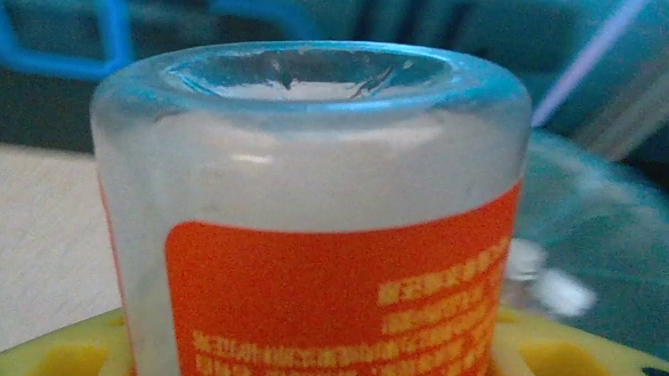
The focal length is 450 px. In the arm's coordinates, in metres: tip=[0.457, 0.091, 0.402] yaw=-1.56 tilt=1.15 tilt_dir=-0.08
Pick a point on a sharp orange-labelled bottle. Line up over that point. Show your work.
Sharp orange-labelled bottle: at (315, 255)
Going straight down, the gripper lands at: (312, 321)
Gap right in the image ≈ -0.010 m
Gap up in the image ≈ -0.011 m (measured in the arm's xy plane; from this camera angle, the point appears above the landing spot)
Image right, in the arm's axes = (cos(yaw), sin(yaw)) = (cos(-1.56), sin(-1.56)) = (0.011, -1.000)
Image up, in the arm's axes = (-sin(yaw), cos(yaw)) = (1.000, 0.011)
Move = gap right * image right + gap up * image up = -0.010 * (0.011, -1.000) + (-0.011) * (1.000, 0.011) = (-0.011, 0.010) m
Goal = tip + move = (0.457, 0.091) + (-0.011, 0.010) = (0.446, 0.101) m
Length of the move = sqrt((-0.011)^2 + 0.010^2) = 0.015 m
Already lined up (within 0.02 m)? 0.015 < 0.02, so yes
